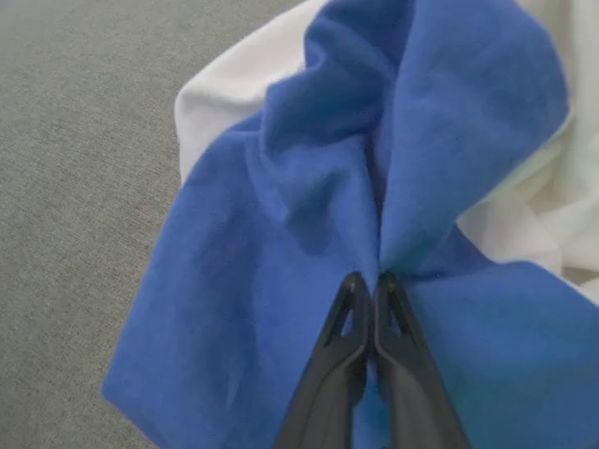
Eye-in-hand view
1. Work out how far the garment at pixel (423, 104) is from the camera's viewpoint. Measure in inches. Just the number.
3.5
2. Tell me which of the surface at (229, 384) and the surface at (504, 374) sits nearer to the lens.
surface at (504, 374)
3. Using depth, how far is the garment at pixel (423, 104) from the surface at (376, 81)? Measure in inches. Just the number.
0.7
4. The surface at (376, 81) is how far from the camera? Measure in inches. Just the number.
3.9
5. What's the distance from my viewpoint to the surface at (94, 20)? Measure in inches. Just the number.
15.2
